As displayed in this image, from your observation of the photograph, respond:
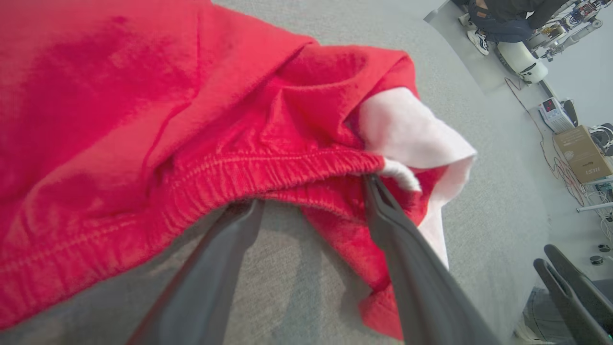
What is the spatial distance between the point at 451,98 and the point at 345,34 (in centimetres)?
18.5

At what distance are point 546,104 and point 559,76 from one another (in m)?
0.515

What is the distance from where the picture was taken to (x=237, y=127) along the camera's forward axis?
10.0 cm

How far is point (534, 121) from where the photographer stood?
2.028m

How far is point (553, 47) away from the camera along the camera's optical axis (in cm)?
219.1

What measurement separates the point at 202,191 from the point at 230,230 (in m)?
0.019

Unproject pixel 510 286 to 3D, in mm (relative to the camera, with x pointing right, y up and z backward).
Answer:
(218, -130, -238)

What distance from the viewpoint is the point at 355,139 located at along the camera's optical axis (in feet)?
0.352

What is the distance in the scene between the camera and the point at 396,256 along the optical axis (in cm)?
7.0

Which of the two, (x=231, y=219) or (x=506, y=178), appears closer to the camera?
(x=231, y=219)

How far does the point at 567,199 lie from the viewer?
5.533 ft

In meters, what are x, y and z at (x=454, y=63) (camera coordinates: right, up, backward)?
(0.264, 0.182, -0.410)

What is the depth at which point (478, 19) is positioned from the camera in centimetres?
186.4

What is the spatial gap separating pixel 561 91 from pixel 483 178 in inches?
137.17

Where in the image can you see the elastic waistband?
(267,167)

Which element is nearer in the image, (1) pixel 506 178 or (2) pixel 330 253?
(2) pixel 330 253

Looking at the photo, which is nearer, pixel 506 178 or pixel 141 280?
pixel 141 280

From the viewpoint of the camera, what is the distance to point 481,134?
332mm
